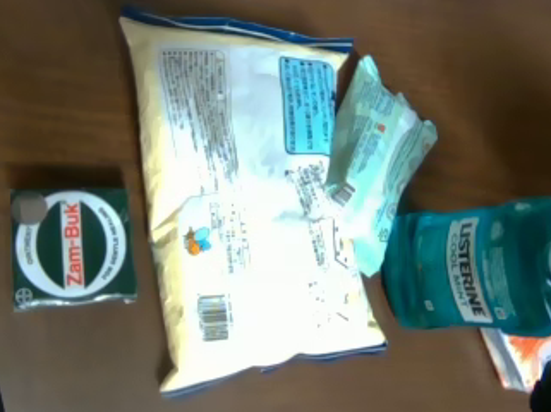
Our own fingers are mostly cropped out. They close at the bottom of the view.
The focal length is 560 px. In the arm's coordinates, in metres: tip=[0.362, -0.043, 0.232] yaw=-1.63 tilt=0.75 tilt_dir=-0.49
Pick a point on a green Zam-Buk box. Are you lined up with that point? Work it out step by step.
Green Zam-Buk box: at (72, 222)
Where the gripper would land if lowered straight down: (106, 336)
Gap right in the picture ~ -0.024 m
Gap up in the picture ~ 0.060 m
Picture right, in the arm's axes = (cos(yaw), sin(yaw)) = (cos(-1.63), sin(-1.63)) = (-0.059, -0.998)
Picture up, in the arm's axes = (-sin(yaw), cos(yaw)) = (0.998, -0.059)
Move = gap right * picture right + gap up * picture up = -0.024 * (-0.059, -0.998) + 0.060 * (0.998, -0.059) = (0.061, 0.020) m
Target = tip + move = (0.362, -0.043) + (0.061, 0.020) = (0.423, -0.023) m
Distance to move = sqrt(0.061**2 + 0.020**2) = 0.064 m
Lined up (within 0.02 m)? 0.064 >= 0.02, so no
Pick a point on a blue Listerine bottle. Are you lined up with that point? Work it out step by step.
Blue Listerine bottle: at (500, 266)
Where the gripper would land if lowered straight down: (106, 336)
Gap right in the picture ~ 0.185 m
Gap up in the picture ~ 0.039 m
Picture right, in the arm's axes = (cos(yaw), sin(yaw)) = (cos(-1.63), sin(-1.63)) = (-0.059, -0.998)
Picture up, in the arm's axes = (-sin(yaw), cos(yaw)) = (0.998, -0.059)
Move = gap right * picture right + gap up * picture up = 0.185 * (-0.059, -0.998) + 0.039 * (0.998, -0.059) = (0.028, -0.187) m
Target = tip + move = (0.362, -0.043) + (0.028, -0.187) = (0.390, -0.230) m
Distance to move = sqrt(0.028**2 + (-0.187)**2) = 0.189 m
Lined up (within 0.02 m)? 0.189 >= 0.02, so no
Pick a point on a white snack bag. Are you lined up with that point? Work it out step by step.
White snack bag: at (254, 263)
Where the gripper would land if lowered straight down: (106, 336)
Gap right in the picture ~ 0.073 m
Gap up in the picture ~ 0.041 m
Picture right, in the arm's axes = (cos(yaw), sin(yaw)) = (cos(-1.63), sin(-1.63)) = (-0.059, -0.998)
Picture up, in the arm's axes = (-sin(yaw), cos(yaw)) = (0.998, -0.059)
Move = gap right * picture right + gap up * picture up = 0.073 * (-0.059, -0.998) + 0.041 * (0.998, -0.059) = (0.037, -0.075) m
Target = tip + move = (0.362, -0.043) + (0.037, -0.075) = (0.399, -0.118) m
Distance to move = sqrt(0.037**2 + (-0.075)**2) = 0.084 m
Lined up (within 0.02 m)? 0.084 >= 0.02, so no
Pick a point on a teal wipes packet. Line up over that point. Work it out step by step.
Teal wipes packet: at (385, 138)
Where the gripper would land if lowered straight down: (106, 336)
Gap right in the picture ~ 0.163 m
Gap up in the picture ~ 0.126 m
Picture right, in the arm's axes = (cos(yaw), sin(yaw)) = (cos(-1.63), sin(-1.63)) = (-0.059, -0.998)
Picture up, in the arm's axes = (-sin(yaw), cos(yaw)) = (0.998, -0.059)
Move = gap right * picture right + gap up * picture up = 0.163 * (-0.059, -0.998) + 0.126 * (0.998, -0.059) = (0.116, -0.170) m
Target = tip + move = (0.362, -0.043) + (0.116, -0.170) = (0.478, -0.213) m
Distance to move = sqrt(0.116**2 + (-0.170)**2) = 0.206 m
Lined up already (within 0.02 m)? 0.206 >= 0.02, so no
